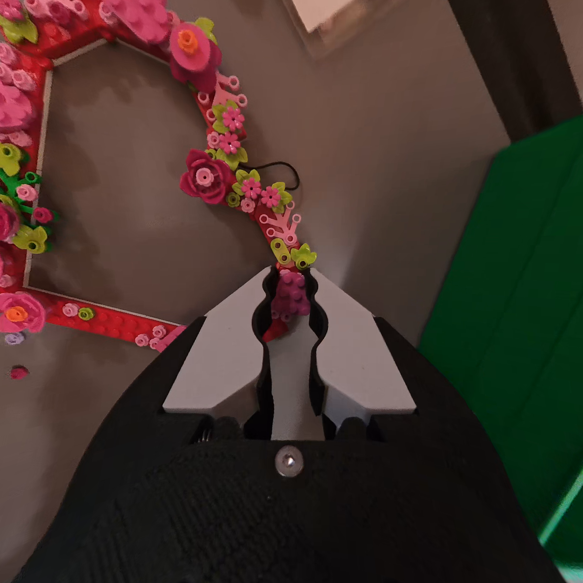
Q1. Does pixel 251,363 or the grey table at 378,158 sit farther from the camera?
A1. grey table at 378,158

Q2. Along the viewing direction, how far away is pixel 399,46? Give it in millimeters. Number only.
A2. 132

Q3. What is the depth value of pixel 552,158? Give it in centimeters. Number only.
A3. 11.6

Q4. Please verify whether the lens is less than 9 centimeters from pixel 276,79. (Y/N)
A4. N

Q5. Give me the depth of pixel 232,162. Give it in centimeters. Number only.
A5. 12.6

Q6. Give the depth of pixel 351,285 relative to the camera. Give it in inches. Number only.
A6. 6.5

